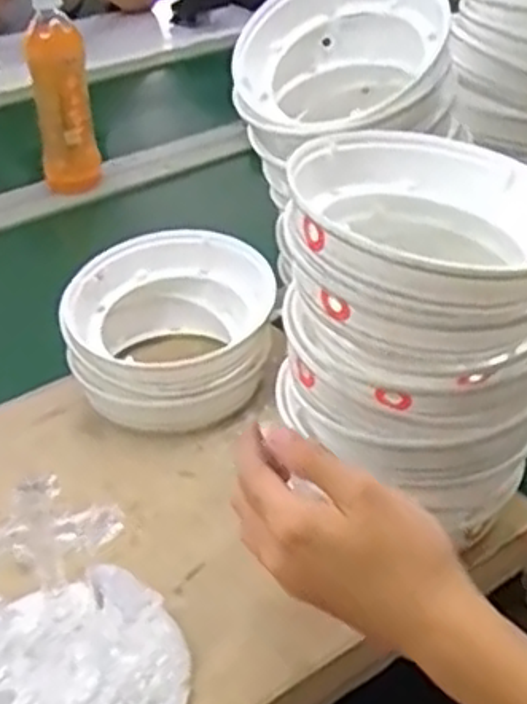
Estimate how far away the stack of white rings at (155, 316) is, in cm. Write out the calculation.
Edge pixels: (59, 330), (271, 330)
Physical size ≈ 16.4 cm
Size in the image = 271 - 59 = 212 px
Focal length ≈ 930 px
Distance = focal length * physical size / size in the image = 930 * 16.4 / 212 = 71.9 cm
